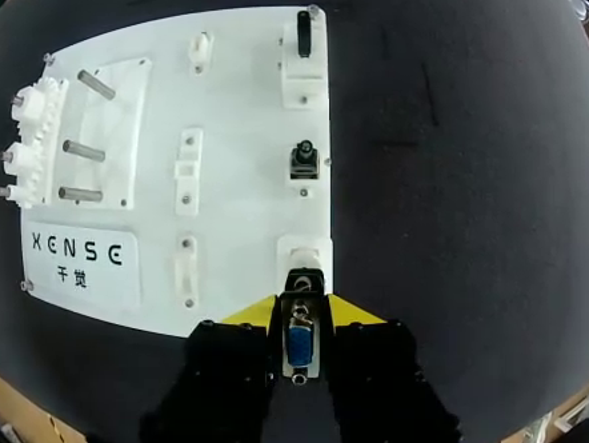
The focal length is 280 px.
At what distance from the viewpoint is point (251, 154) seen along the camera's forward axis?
180mm

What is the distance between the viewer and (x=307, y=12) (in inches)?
4.84

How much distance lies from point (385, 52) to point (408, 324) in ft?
0.699

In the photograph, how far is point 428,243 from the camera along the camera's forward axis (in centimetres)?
19.0

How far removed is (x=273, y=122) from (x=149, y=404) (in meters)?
0.265

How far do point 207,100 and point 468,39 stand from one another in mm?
238

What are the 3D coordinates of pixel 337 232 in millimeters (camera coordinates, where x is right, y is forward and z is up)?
(29, 189, -8)

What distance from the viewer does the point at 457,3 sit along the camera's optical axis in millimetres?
182

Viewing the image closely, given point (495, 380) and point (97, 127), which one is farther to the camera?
point (495, 380)

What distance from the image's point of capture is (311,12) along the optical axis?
6.70 inches

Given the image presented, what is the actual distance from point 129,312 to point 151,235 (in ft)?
0.217

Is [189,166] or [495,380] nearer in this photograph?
[189,166]

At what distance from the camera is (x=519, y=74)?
0.605 feet

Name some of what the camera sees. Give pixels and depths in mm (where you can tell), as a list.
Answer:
- white socket block (304, 258)
- multi-pin plug (299, 346): 94 mm

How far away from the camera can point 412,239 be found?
19.0 cm

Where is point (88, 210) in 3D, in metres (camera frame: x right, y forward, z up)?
(-0.163, 0.180, 0.005)

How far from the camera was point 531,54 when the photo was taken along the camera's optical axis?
0.183m
